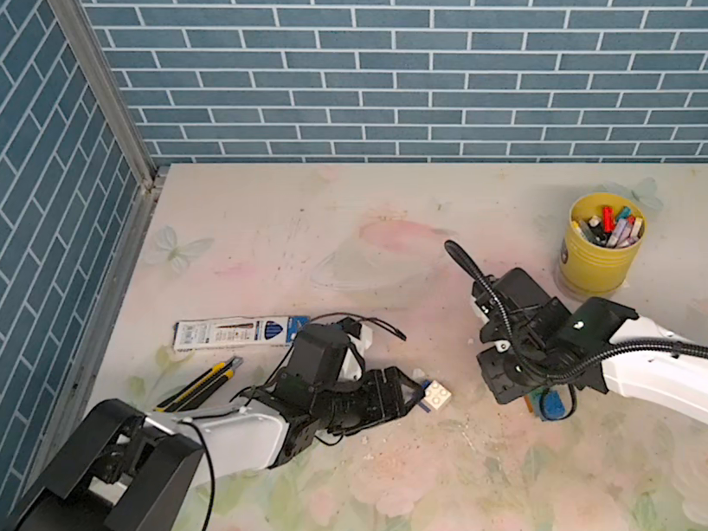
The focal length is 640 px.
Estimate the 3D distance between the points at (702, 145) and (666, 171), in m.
0.083
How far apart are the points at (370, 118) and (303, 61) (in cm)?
16.4
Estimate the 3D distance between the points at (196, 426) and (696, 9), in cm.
93.6
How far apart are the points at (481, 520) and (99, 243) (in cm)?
78.6
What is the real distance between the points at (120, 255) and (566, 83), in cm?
86.1
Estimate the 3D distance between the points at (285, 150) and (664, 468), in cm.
85.2
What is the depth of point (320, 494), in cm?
85.2
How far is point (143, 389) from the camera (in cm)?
94.8
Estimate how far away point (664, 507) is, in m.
0.843
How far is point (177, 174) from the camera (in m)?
1.240
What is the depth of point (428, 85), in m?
1.117
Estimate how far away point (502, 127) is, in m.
1.195
